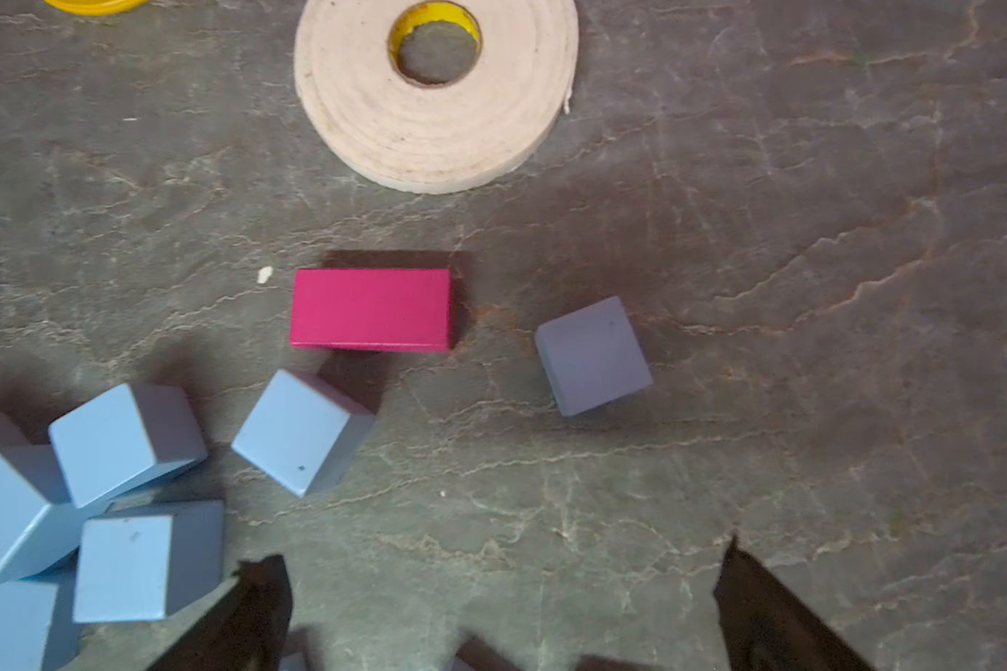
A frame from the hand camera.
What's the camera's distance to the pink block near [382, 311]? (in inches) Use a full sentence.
The depth of the pink block near [382, 311] is 7.3 inches.
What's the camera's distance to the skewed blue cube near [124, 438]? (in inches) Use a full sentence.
The depth of the skewed blue cube near [124, 438] is 6.5 inches.
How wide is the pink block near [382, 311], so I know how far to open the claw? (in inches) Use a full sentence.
Side to side, the width of the pink block near [382, 311] is about 1.1 inches.
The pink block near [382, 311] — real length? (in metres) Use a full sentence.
A ruler laid along the pink block near [382, 311] would read about 0.060 metres.
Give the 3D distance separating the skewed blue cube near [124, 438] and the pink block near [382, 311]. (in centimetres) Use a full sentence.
The distance from the skewed blue cube near [124, 438] to the pink block near [382, 311] is 9.4 centimetres.
